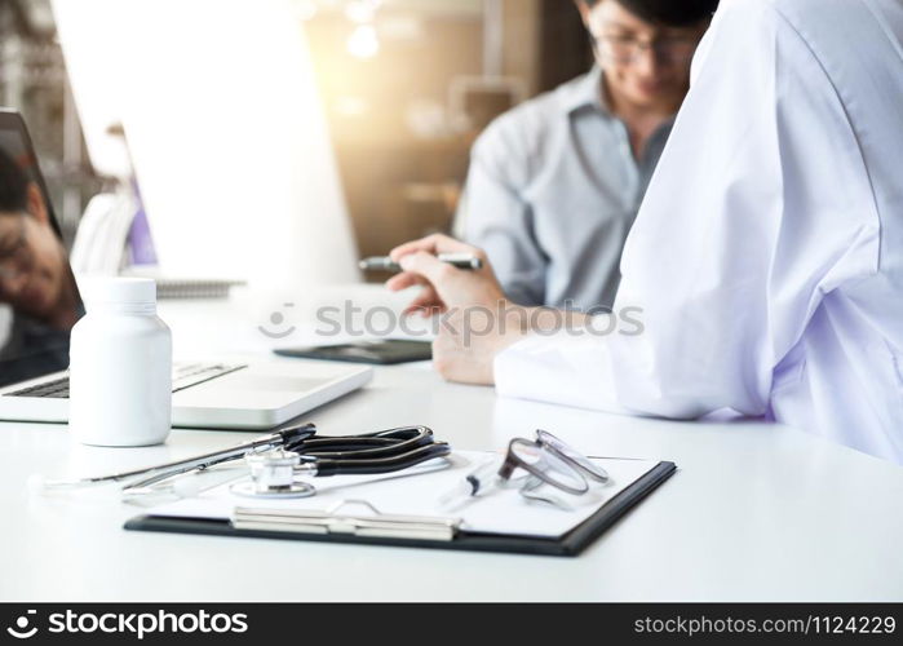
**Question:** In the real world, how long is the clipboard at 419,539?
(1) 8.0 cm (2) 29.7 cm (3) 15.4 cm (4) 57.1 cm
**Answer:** (2)

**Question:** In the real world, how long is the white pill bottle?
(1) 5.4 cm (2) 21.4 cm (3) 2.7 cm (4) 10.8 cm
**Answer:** (4)

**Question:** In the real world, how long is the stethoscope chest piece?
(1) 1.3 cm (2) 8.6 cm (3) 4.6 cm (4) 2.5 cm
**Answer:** (3)

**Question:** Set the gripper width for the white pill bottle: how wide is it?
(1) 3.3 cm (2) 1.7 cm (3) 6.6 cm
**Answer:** (3)

